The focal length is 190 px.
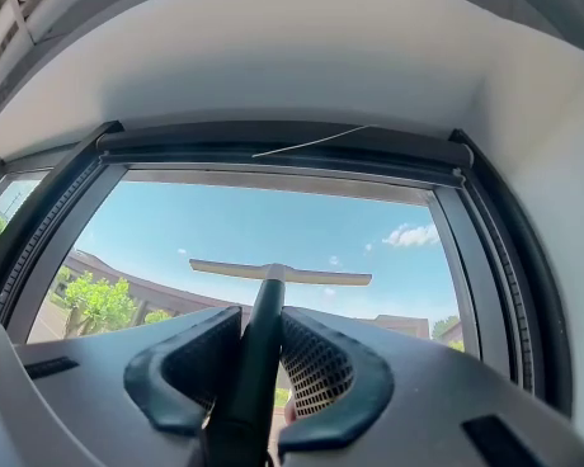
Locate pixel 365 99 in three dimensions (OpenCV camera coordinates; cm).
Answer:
(15.6, -26.2, 32.6)

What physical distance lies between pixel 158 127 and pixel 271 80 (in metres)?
0.256

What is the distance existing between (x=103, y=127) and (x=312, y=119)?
575mm

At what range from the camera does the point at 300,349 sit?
0.291 feet

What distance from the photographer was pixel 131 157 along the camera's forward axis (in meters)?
0.300

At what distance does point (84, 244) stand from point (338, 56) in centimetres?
62.7

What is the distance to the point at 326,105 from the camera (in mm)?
345

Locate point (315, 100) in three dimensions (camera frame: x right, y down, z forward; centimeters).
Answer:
(5.6, -26.6, 33.8)

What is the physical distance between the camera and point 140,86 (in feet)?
0.932

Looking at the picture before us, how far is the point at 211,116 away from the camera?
0.367m

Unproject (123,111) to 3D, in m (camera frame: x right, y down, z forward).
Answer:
(-0.443, -0.324, 0.329)

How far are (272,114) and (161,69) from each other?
269mm

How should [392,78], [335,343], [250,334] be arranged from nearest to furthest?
[335,343] → [250,334] → [392,78]

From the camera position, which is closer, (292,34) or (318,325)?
(318,325)

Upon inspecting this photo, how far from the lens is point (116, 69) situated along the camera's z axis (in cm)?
23.2

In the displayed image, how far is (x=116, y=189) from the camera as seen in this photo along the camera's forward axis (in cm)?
34.6

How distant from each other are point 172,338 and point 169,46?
47.7 centimetres

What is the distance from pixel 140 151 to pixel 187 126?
0.397 ft

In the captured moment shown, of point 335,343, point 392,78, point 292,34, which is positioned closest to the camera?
point 335,343

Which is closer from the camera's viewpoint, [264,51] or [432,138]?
[264,51]

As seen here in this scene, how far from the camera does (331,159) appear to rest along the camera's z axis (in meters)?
0.295

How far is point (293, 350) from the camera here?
9.4 centimetres

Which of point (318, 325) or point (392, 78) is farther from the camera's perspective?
point (392, 78)
